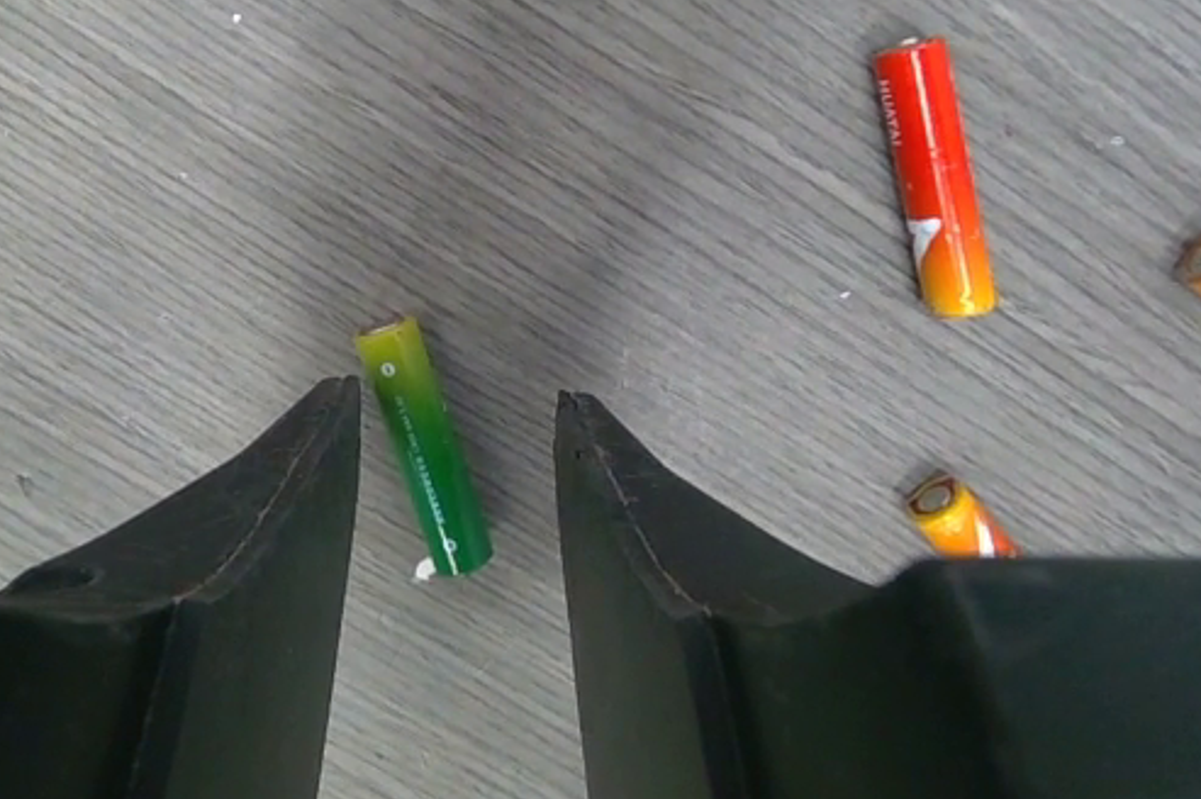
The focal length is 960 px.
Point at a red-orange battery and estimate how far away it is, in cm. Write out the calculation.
Position in the image: (914, 74)
Edge pixels: (907, 40), (962, 314)
Span in the image = √((962 - 907)² + (314 - 40)²) = 279 px
Real span ≈ 4.3 cm
Distance = focal length · real span / span in the image = 960 · 4.3 / 279 = 14.8 cm
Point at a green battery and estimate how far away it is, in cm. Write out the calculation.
Position in the image: (395, 354)
Edge pixels: (383, 324), (470, 570)
Span in the image = √((470 - 383)² + (570 - 324)²) = 261 px
Real span ≈ 4.3 cm
Distance = focal length · real span / span in the image = 960 · 4.3 / 261 = 15.8 cm
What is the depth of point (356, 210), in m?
0.152
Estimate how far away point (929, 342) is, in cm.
15.7
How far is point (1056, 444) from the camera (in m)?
0.161
